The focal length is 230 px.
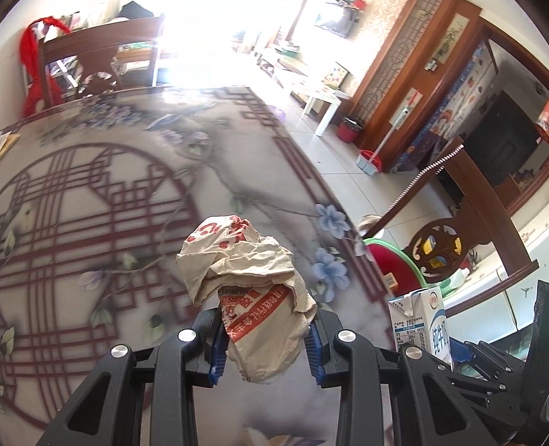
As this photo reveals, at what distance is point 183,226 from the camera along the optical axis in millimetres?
259

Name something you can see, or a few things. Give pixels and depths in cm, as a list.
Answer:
- crumpled paper bag (245, 281): 8.1 cm
- patterned table (100, 217): 22.5 cm

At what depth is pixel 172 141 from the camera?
344mm

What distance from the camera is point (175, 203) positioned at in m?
0.28

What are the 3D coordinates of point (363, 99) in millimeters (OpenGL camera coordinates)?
(989, 1384, -2131)

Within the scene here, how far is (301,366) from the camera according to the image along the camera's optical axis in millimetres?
205

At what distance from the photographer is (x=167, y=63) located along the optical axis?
135.6 centimetres

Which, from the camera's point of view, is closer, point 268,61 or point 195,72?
point 195,72

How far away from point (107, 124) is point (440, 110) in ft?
8.28

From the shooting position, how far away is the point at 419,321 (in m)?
0.14

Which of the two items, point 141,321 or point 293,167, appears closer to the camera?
point 141,321

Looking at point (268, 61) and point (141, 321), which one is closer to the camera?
point (141, 321)

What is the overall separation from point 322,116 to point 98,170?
2.44m

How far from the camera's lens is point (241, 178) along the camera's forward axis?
1.111 feet

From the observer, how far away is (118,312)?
0.17 m

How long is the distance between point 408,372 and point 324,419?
204 mm

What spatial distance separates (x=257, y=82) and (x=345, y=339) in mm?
3233

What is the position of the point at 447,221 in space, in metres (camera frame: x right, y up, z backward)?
(0.469, 0.013, -0.488)
